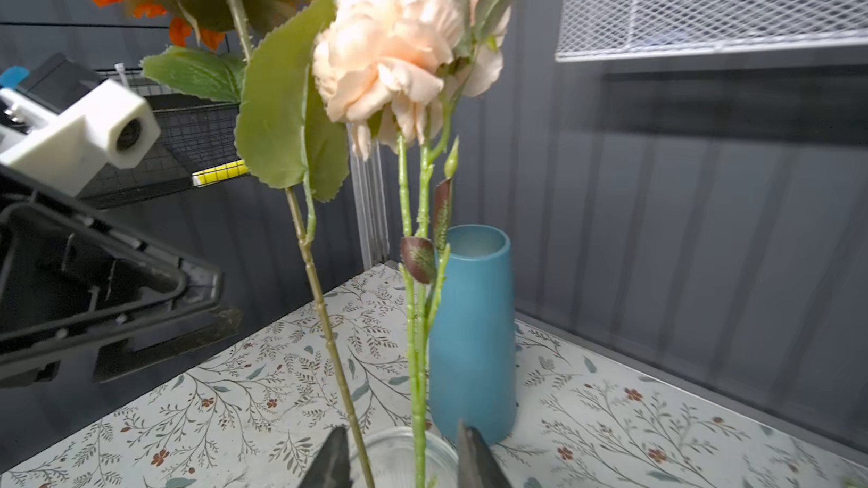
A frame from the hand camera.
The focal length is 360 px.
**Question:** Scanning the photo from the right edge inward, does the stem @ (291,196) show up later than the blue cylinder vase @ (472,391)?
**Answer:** Yes

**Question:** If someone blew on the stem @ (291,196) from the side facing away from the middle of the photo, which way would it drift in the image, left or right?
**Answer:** Right

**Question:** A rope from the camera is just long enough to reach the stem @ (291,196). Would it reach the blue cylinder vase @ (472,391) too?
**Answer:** No

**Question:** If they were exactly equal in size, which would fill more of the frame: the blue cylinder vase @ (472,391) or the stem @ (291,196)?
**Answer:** The stem

